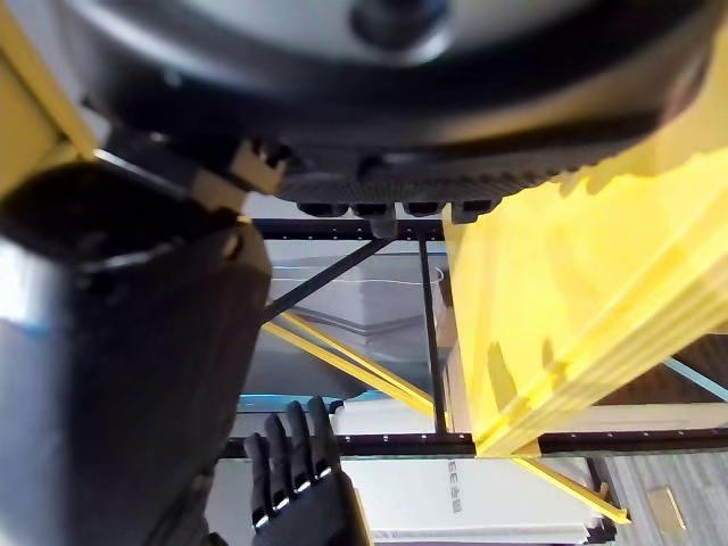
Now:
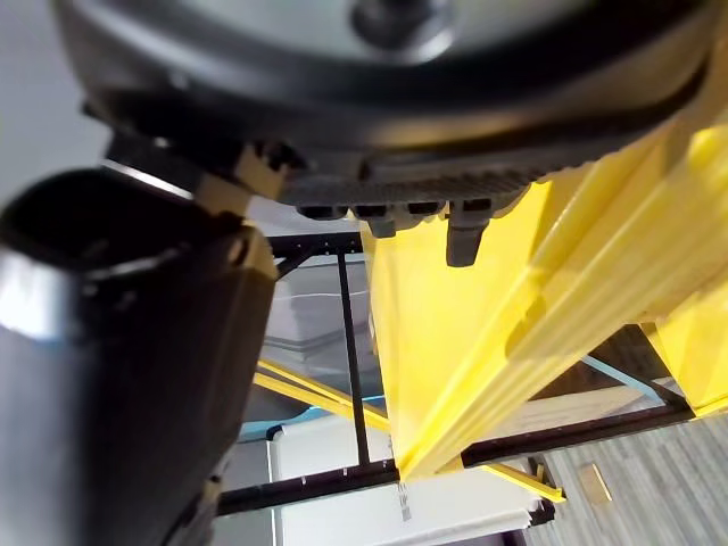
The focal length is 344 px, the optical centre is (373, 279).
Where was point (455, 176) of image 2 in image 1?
on the gripper
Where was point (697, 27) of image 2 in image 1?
on the gripper
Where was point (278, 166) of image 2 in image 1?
on the gripper
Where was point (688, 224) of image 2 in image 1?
out of view
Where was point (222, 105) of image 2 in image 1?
on the gripper
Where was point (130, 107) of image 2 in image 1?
on the gripper
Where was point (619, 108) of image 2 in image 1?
on the gripper
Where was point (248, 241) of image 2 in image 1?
on the gripper
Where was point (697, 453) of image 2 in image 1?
out of view
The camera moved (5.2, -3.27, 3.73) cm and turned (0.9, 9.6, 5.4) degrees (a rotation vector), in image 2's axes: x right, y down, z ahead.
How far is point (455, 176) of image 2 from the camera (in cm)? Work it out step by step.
In image 1: it moves with the camera, so can't triangulate
Estimated depth ≈ 6.5 cm
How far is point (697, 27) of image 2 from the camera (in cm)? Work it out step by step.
In image 1: it moves with the camera, so can't triangulate
Estimated depth ≈ 4.3 cm
